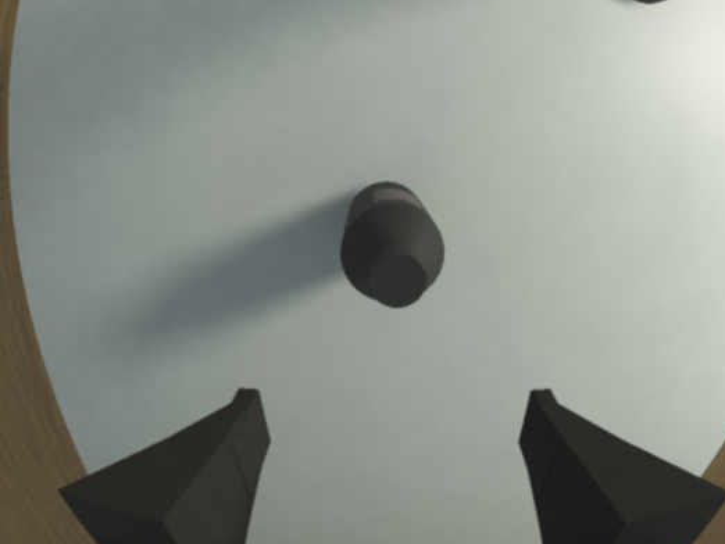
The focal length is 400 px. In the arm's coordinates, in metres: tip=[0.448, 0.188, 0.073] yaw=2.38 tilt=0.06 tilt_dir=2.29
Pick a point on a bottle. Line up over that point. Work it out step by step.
Bottle: at (390, 238)
Where the gripper would land: (382, 280)
Offset right in the picture: about 0.006 m
Offset up in the picture: about 0.017 m
Picture right, in the arm's axes = (cos(yaw), sin(yaw)) = (cos(2.38), sin(2.38)) = (-0.724, 0.690)
Picture up, in the arm's axes = (-sin(yaw), cos(yaw)) = (-0.690, -0.724)
Move = offset right * picture right + offset up * picture up = 0.006 * (-0.724, 0.690) + 0.017 * (-0.690, -0.724) = (-0.016, -0.008) m
New position = tip + move = (0.448, 0.188) + (-0.016, -0.008) = (0.432, 0.180) m
Length of the move = sqrt((-0.016)^2 + (-0.008)^2) = 0.018 m
Lined up before moving (within 0.02 m)? 0.018 < 0.02, so yes
